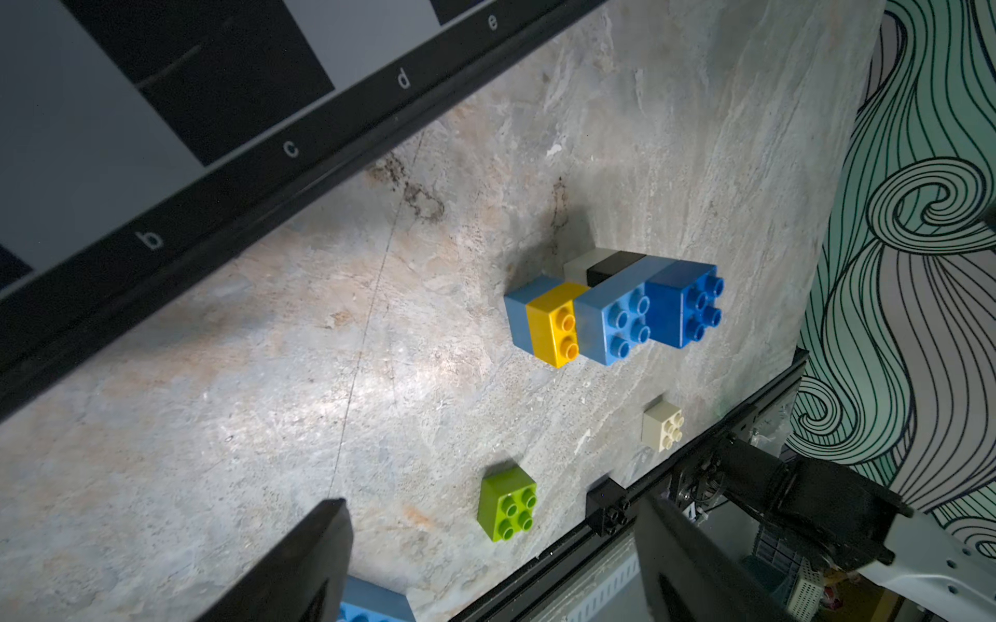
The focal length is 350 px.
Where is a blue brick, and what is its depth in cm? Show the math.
Location: (686, 286)
Edge pixels: (685, 261), (685, 345)
Span in the image = 345 - 261 = 84 px
Real span ~ 4.1 cm
Depth = focal length * real span / span in the image = 350 * 4.1 / 84 = 17.1 cm
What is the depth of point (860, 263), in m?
0.52
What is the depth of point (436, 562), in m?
0.22
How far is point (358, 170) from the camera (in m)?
0.11
